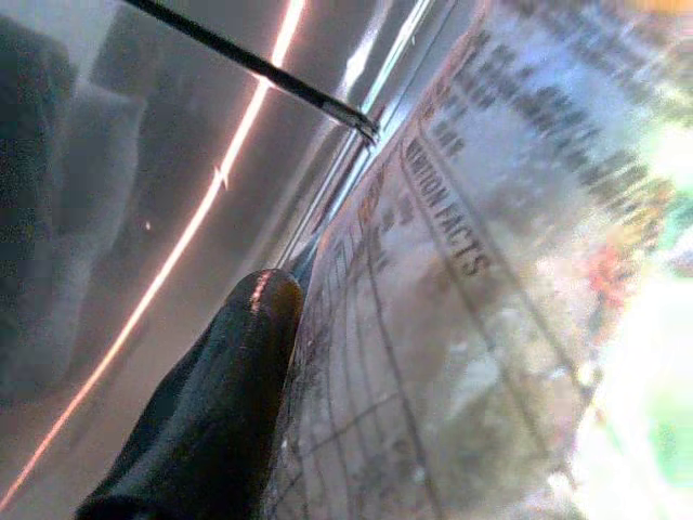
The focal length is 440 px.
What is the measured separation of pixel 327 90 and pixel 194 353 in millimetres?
322

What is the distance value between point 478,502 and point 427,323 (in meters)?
0.022

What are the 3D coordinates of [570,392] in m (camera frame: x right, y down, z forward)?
(0.026, 0.016, 0.050)

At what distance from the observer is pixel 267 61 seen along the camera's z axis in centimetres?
35.2

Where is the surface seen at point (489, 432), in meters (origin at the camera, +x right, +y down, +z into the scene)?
(0.017, 0.021, 0.052)

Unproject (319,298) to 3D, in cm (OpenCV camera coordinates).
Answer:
(-0.4, 0.7, 7.1)

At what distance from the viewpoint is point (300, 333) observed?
0.074m

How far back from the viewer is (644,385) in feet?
0.156

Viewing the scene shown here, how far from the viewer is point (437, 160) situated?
0.062 meters

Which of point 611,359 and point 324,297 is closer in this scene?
point 611,359

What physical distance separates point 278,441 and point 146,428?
0.057 feet

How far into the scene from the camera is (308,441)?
5.9cm

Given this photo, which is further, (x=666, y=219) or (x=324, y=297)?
(x=324, y=297)

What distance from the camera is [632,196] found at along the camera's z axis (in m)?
0.049

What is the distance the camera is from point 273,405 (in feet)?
0.210

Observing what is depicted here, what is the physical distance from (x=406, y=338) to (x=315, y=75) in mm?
332

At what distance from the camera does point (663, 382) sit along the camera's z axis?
0.155ft

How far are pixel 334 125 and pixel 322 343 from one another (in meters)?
0.312

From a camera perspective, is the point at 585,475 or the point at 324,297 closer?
the point at 585,475

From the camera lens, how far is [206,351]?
6.5cm
